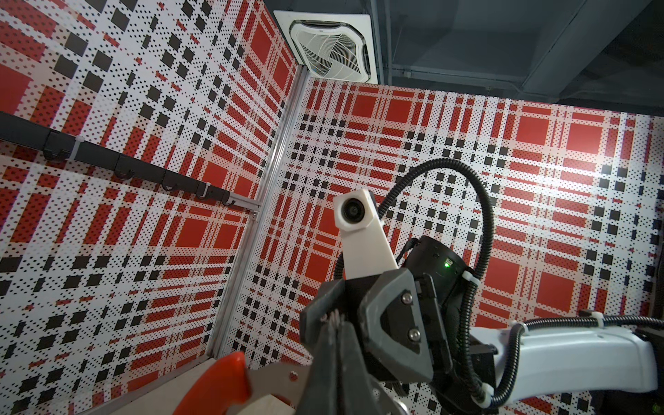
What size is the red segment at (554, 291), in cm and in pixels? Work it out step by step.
Actual size ≈ 7.0 cm
Edges: (551, 306), (559, 276)
Apparent size = √((559 - 551)² + (306 - 276)²) = 31 px
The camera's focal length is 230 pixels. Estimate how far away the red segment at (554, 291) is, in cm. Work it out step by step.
Distance = focal length · actual size / apparent size = 230 · 7.0 / 31 = 51.9 cm
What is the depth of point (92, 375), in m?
0.481
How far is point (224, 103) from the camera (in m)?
0.584
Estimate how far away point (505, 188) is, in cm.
62.3
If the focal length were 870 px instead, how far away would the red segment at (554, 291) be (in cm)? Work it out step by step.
Distance = focal length · actual size / apparent size = 870 · 7.0 / 31 = 196.5 cm
